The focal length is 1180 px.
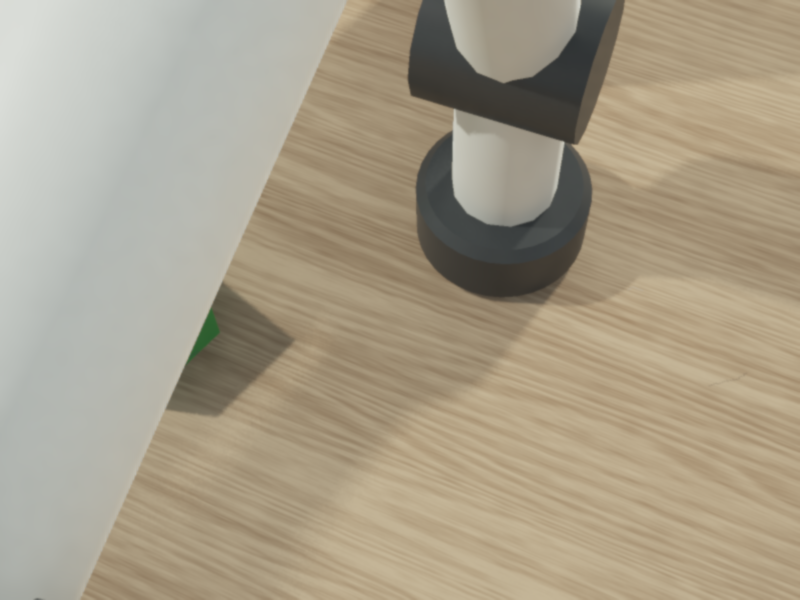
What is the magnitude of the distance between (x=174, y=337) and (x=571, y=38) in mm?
260

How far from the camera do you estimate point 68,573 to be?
13.4 cm

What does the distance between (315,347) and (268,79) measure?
1.116 ft

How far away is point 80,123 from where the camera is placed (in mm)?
130

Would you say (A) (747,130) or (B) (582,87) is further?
(A) (747,130)

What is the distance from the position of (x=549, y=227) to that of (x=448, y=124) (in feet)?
0.305

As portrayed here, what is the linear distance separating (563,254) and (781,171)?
0.117 m

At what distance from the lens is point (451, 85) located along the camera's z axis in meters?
0.391

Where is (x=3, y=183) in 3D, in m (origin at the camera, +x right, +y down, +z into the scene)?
(-0.043, -0.013, 0.128)

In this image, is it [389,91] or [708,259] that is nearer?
[708,259]

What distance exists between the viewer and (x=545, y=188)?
0.452 m

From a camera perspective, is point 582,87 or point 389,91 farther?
point 389,91

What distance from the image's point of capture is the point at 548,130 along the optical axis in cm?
39.2

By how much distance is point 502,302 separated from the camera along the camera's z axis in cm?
48.8

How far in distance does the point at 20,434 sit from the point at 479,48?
10.30 inches

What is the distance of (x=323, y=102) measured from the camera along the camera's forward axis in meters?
0.540

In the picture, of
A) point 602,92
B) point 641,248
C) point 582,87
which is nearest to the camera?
point 582,87

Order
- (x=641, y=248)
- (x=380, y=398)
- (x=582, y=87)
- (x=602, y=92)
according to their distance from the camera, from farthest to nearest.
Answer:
1. (x=602, y=92)
2. (x=641, y=248)
3. (x=380, y=398)
4. (x=582, y=87)

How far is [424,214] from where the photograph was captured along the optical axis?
0.472 m

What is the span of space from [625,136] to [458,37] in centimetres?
17.8

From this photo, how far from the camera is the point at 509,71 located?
373 millimetres

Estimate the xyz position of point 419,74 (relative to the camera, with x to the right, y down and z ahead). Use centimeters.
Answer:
(0.6, -7.5, 39.2)

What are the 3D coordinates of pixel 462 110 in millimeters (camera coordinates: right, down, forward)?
(21, -65, 403)
